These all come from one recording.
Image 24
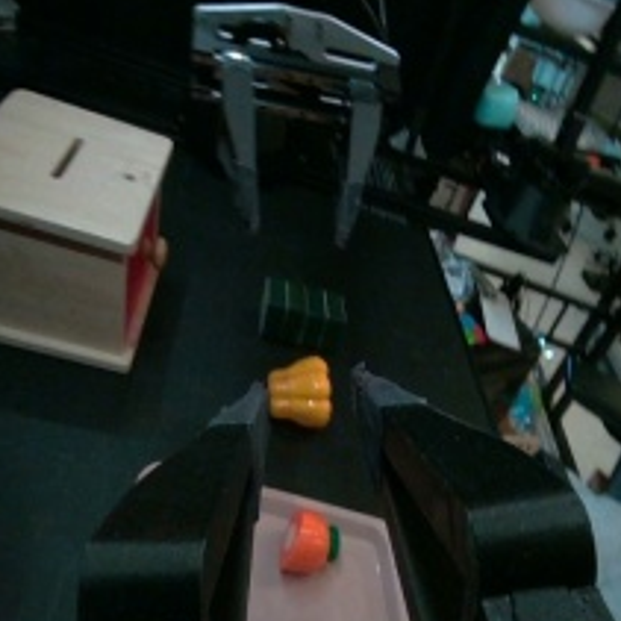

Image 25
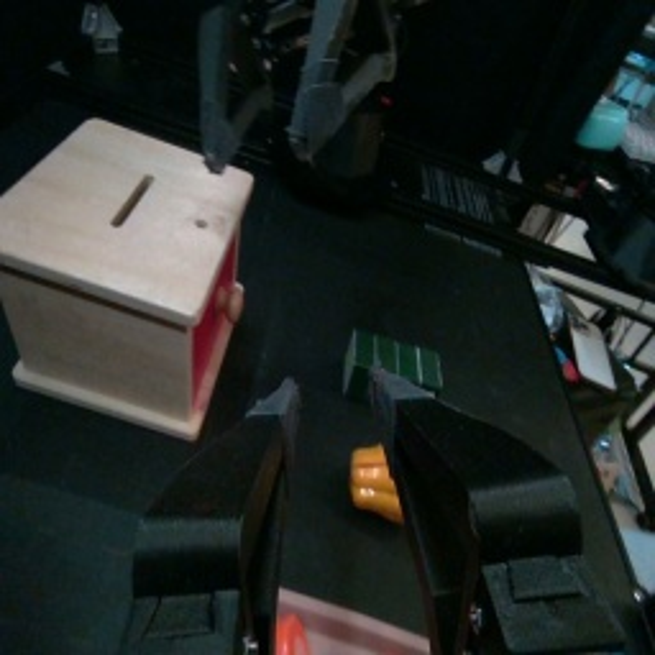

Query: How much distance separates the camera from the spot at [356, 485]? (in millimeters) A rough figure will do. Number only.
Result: 311
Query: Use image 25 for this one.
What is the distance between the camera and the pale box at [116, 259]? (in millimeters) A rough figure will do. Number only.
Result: 268
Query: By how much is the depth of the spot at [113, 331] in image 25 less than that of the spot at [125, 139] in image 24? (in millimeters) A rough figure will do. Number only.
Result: 143
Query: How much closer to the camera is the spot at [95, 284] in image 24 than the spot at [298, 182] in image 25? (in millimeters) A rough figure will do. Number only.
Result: 211
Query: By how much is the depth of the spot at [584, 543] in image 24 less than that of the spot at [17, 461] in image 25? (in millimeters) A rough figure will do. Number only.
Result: 212
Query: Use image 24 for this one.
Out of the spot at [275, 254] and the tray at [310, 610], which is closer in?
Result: tray at [310, 610]
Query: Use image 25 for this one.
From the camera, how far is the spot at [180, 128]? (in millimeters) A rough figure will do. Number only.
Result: 619
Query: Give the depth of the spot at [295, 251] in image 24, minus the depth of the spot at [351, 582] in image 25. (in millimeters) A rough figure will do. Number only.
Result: 299
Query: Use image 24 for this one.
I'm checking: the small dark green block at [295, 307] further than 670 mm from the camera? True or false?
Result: false
